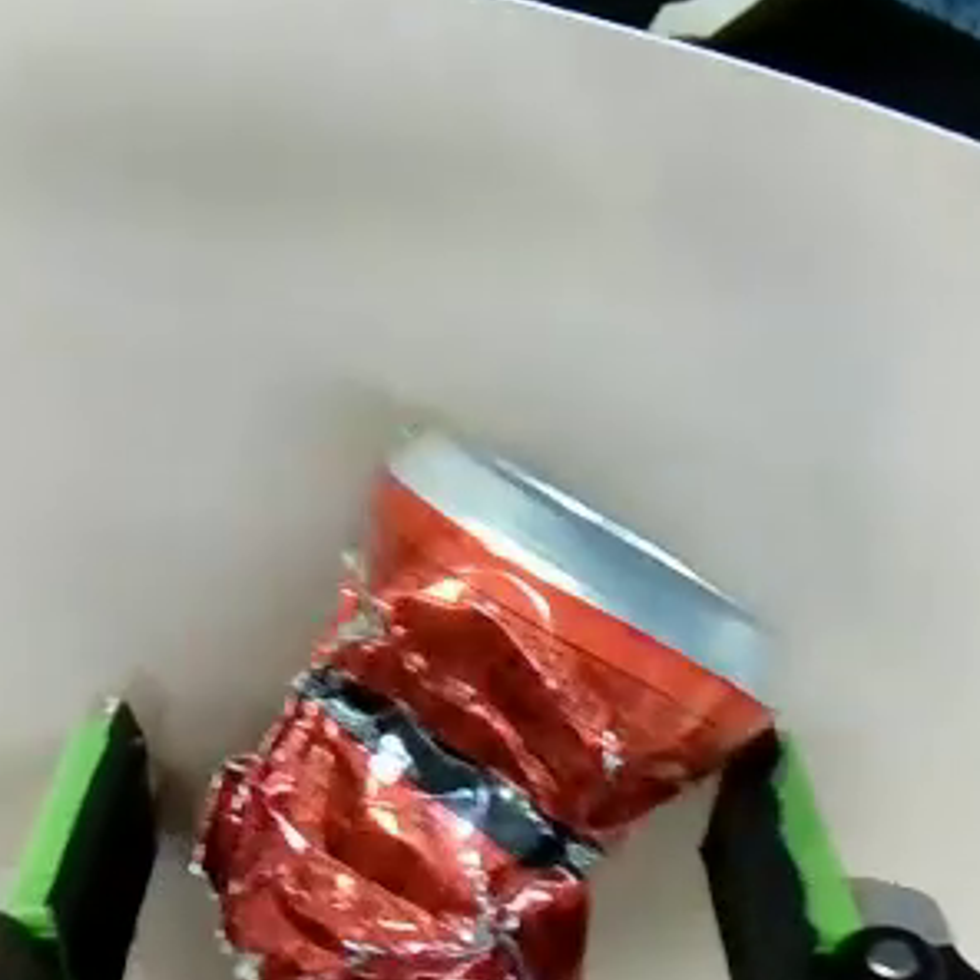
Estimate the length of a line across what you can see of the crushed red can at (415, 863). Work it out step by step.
Real size ≈ 4.6 cm
Edges: (230, 762), (585, 955)
Size in the image = √((585 − 230)² + (955 − 762)²) = 404 px
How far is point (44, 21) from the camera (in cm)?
15.0
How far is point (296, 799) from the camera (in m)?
0.12
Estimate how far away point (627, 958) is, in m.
0.16
